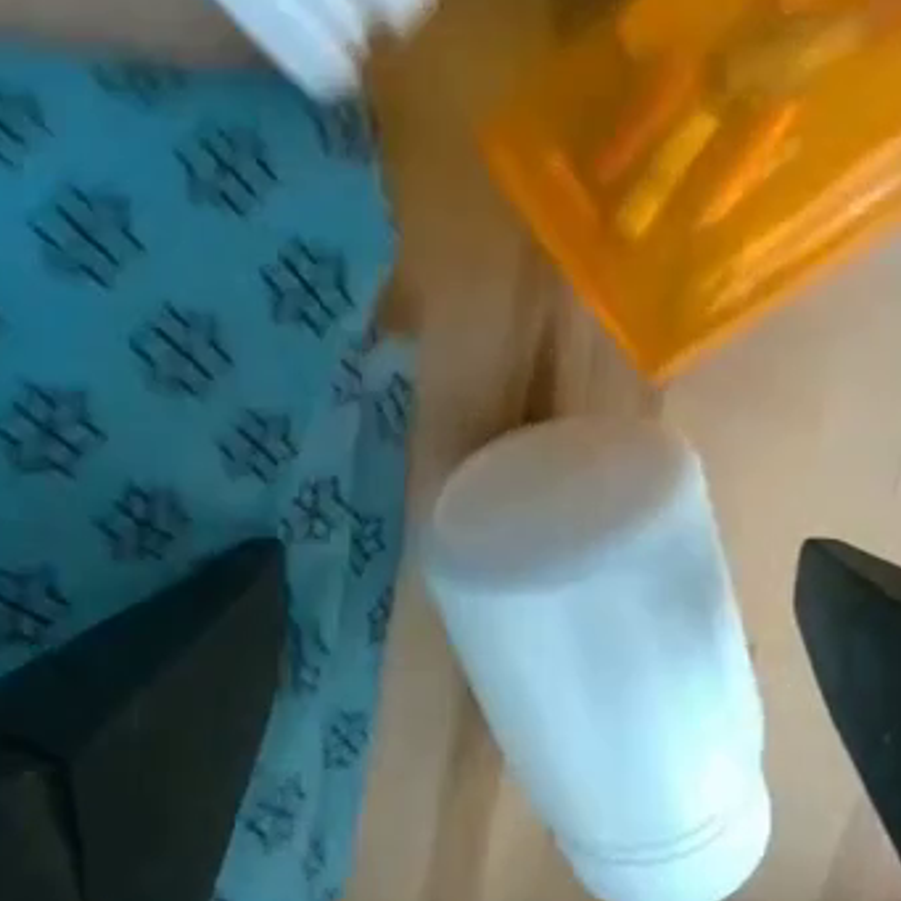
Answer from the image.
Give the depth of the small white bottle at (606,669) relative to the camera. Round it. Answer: 4 in
